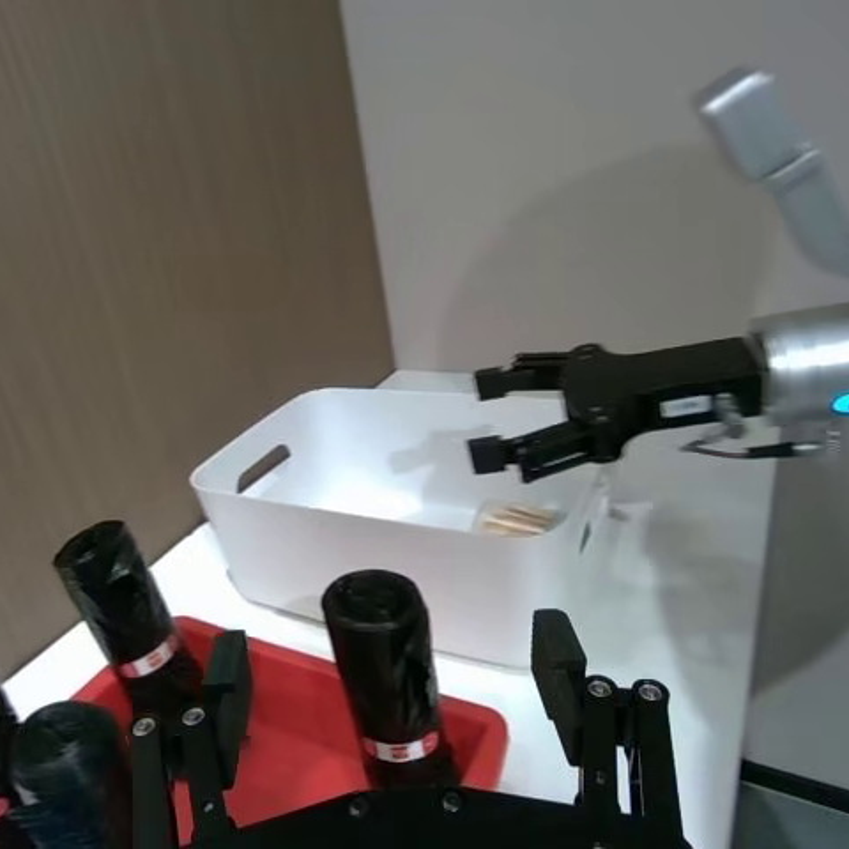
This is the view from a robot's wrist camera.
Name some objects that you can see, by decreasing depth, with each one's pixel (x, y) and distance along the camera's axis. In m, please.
white plastic bin: [331, 483]; 0.694 m
black cylindrical bottle: [110, 584]; 0.366 m
black cylindrical bottle: [377, 621]; 0.286 m
black cylindrical bottle: [69, 766]; 0.243 m

